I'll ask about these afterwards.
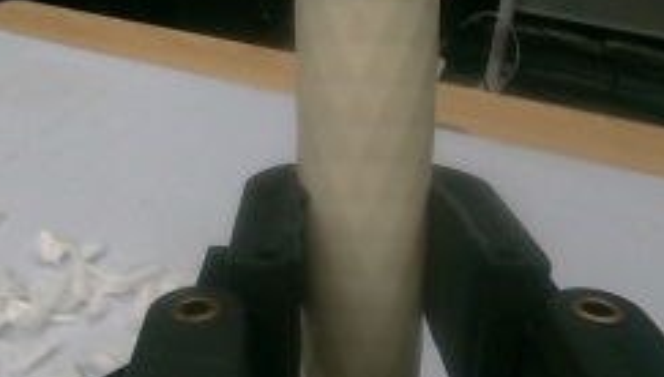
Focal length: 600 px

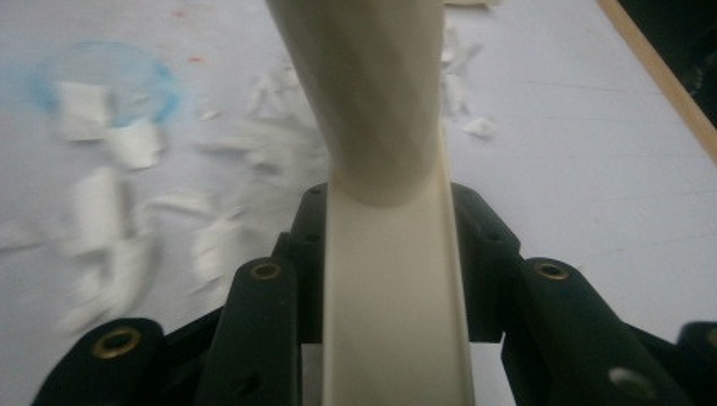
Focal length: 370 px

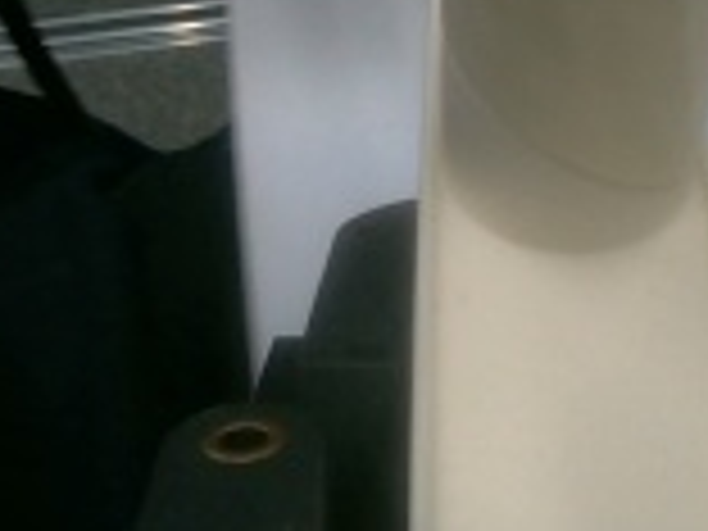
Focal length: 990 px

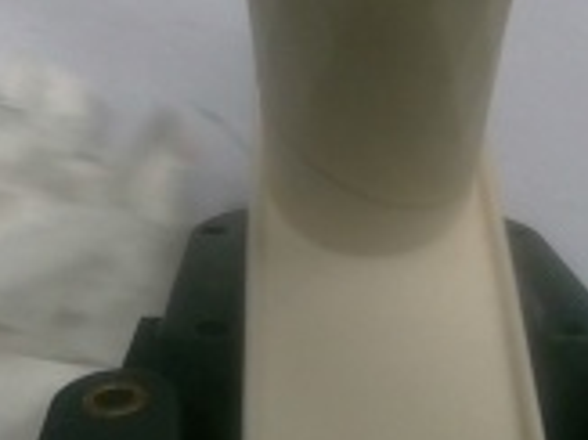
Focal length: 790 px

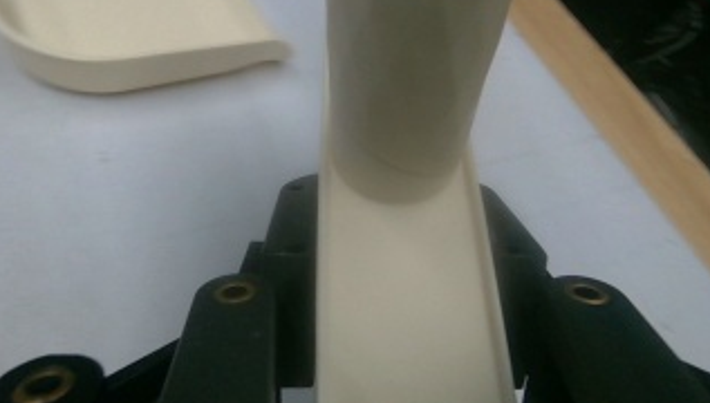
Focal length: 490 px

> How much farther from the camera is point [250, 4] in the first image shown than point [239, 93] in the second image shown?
1.683m
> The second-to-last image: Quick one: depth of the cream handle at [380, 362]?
0.079m
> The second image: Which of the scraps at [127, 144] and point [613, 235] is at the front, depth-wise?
the scraps at [127, 144]
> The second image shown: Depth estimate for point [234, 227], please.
0.132m
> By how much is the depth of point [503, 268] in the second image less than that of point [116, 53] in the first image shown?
0.492m
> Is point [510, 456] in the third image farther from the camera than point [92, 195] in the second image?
no
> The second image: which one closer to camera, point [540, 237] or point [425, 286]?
point [425, 286]
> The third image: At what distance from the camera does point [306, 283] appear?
0.199m
